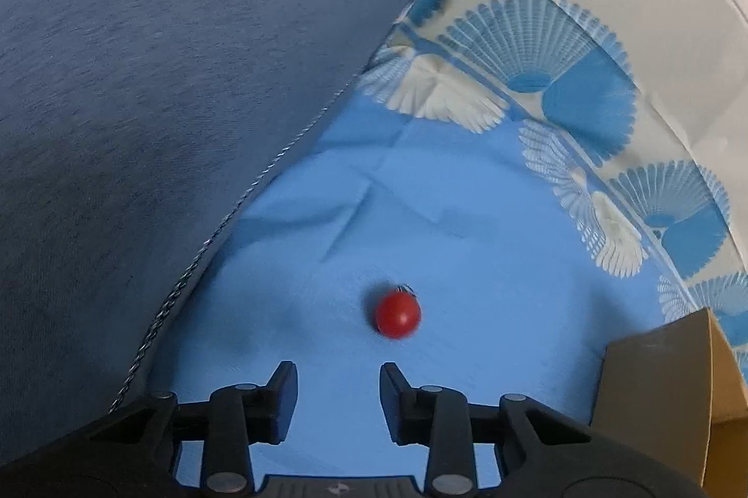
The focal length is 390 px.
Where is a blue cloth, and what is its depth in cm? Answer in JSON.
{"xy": [456, 254], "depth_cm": 30.6}
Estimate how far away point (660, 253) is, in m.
0.460
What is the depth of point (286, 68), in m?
0.165
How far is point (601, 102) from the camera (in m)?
0.357
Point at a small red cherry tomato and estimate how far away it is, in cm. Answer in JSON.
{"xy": [396, 314], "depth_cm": 24.7}
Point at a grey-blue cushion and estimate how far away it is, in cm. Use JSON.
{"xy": [120, 140], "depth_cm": 10.1}
